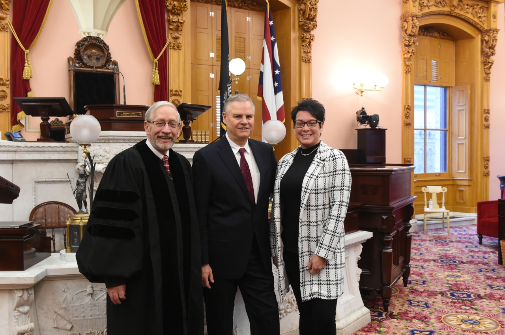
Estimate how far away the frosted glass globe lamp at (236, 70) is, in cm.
518.4
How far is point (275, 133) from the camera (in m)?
3.412
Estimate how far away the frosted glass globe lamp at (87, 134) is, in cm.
280.7
